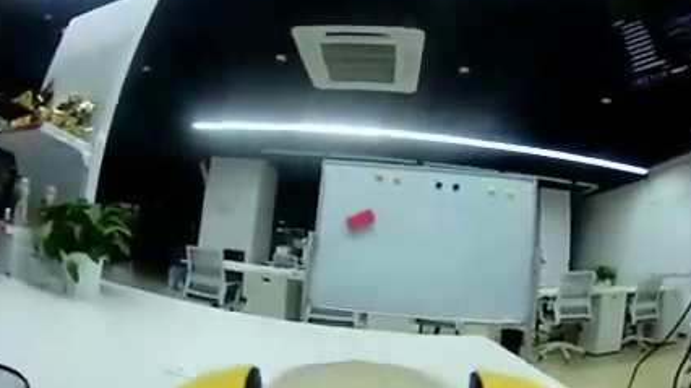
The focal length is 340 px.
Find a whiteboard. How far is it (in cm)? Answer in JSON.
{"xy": [451, 241], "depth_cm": 128.8}
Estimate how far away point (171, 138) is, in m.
4.659
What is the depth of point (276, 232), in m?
6.119
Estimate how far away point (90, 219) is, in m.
0.759
